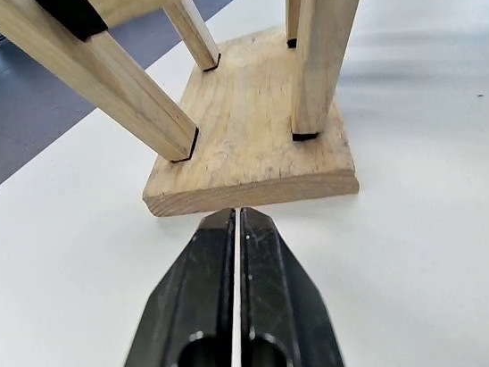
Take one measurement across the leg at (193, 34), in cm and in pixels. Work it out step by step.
Physical size: about 2.6 cm
Endpoints: (184, 40), (206, 27)
Size in pixels = sqrt((206 - 184)^2 + (40 - 27)^2) = 26 px
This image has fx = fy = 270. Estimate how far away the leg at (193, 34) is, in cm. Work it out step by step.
Depth = focal length * physical size / size in pixels = 270 * 2.6 / 26 = 27.0 cm
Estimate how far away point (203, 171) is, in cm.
19.0
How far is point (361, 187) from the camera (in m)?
0.160
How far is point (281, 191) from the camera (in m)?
0.168
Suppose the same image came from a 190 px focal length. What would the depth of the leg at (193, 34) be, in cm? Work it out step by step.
Depth = focal length * physical size / size in pixels = 190 * 2.6 / 26 = 19.0 cm
